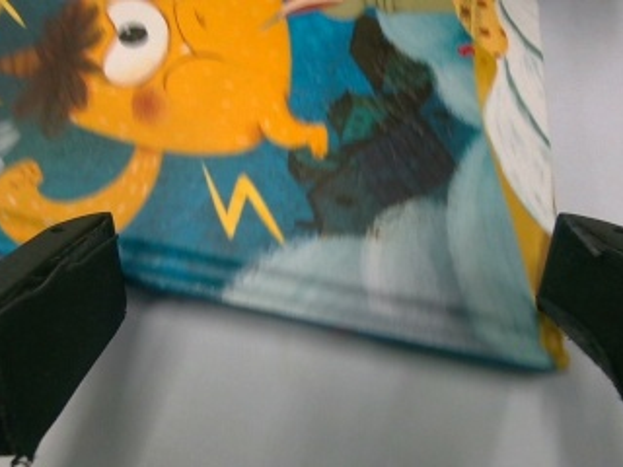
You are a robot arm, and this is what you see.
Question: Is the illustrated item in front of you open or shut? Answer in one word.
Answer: Shut

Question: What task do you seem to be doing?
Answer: Picking up an illustrated book

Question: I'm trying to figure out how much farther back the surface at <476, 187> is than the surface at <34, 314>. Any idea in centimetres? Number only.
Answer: 3.8

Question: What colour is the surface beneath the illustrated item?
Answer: Light grey

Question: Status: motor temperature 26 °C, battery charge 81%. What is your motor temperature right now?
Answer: My motor temperature is 26 °C.

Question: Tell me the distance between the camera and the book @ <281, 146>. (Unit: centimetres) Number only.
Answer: 9.9

